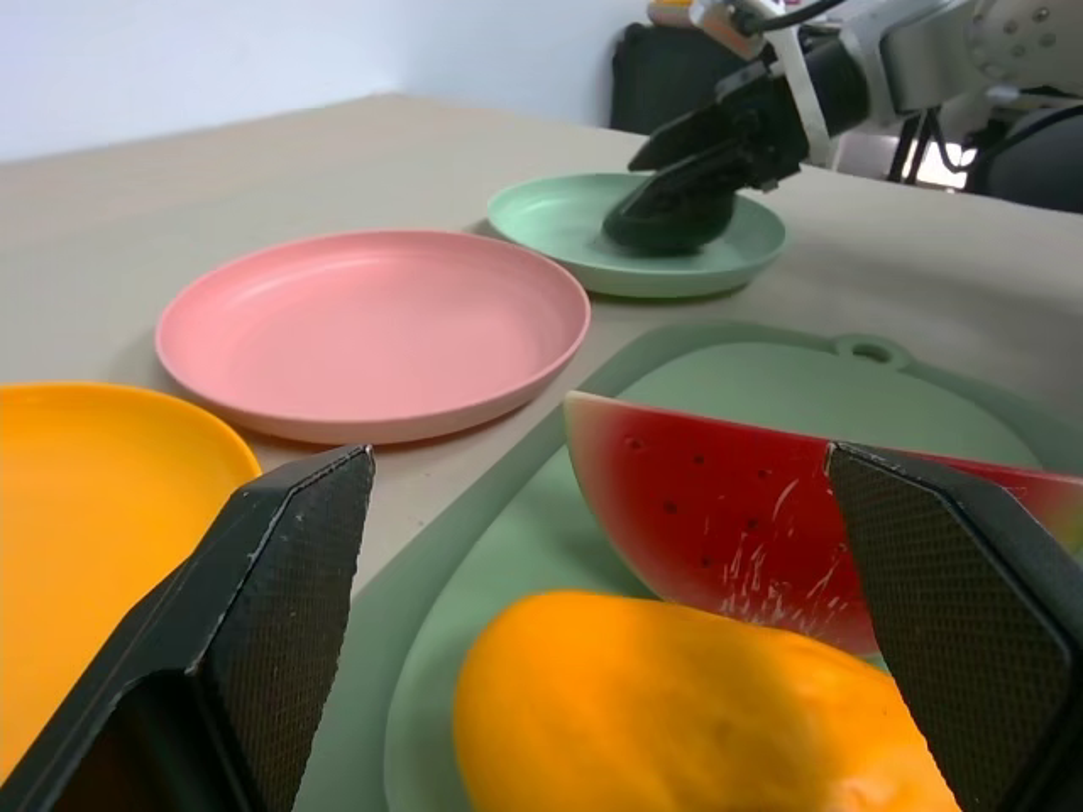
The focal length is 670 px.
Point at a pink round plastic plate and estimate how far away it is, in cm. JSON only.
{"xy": [366, 337], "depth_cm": 32.4}
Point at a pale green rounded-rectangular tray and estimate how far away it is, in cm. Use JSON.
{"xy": [403, 596], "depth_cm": 19.6}
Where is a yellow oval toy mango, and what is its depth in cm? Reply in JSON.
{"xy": [603, 702], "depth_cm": 11.6}
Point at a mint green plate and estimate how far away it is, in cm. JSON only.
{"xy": [550, 215], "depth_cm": 47.6}
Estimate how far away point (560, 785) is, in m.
0.109
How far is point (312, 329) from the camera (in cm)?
32.9
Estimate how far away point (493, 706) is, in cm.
12.2
